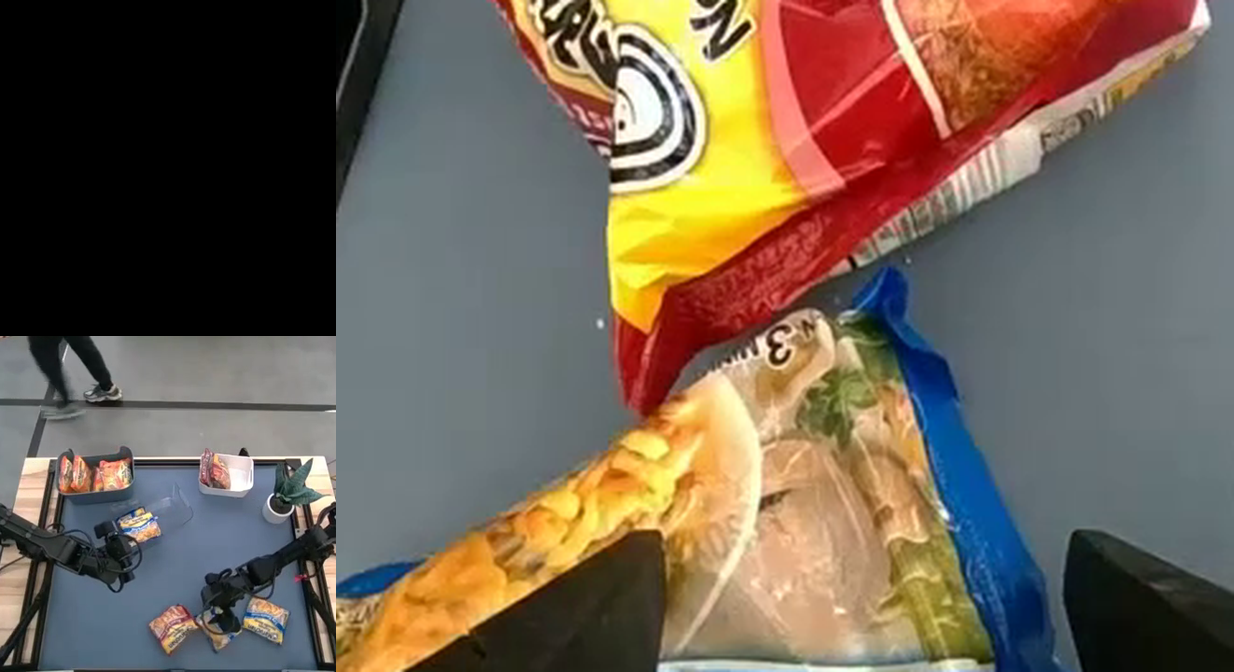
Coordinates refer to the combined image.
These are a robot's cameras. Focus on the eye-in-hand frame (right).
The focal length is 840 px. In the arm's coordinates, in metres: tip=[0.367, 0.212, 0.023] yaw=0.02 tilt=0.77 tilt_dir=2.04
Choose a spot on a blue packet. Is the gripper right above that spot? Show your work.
Blue packet: pixel (837, 594)
Where the gripper would land: (891, 579)
Error right in the picture ~ -0.005 m
Error up in the picture ~ -0.003 m
Picture right, in the arm's axes = (cos(yaw), sin(yaw)) = (cos(0.02), sin(0.02)) = (1.000, 0.020)
Picture up, in the arm's axes = (-sin(yaw), cos(yaw)) = (-0.020, 1.000)
Move = error right * picture right + error up * picture up = -0.005 * (1.000, 0.020) + (-0.003) * (-0.020, 1.000) = (-0.005, -0.003) m
New position = tip + move = (0.367, 0.212) + (-0.005, -0.003) = (0.362, 0.209) m
Length of the move = sqrt((-0.005)**2 + (-0.003)**2) = 0.006 m
Lined up (within 0.02 m)? 0.006 < 0.02, so yes
